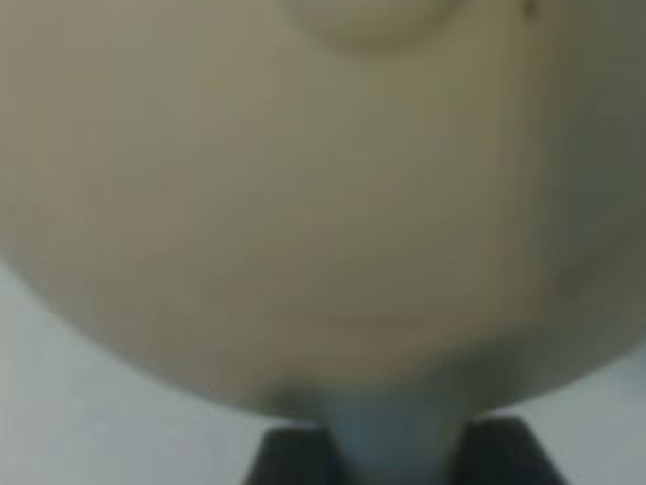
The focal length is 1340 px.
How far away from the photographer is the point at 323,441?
0.113m

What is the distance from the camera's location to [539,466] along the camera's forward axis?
105 millimetres

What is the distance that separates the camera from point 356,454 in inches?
4.43

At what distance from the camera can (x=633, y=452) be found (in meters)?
0.297

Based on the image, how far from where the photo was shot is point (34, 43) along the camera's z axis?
144 millimetres

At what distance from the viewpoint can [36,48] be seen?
14.4cm

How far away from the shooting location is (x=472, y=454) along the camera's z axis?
0.356ft

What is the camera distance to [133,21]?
0.470 ft

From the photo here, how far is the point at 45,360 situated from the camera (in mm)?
279
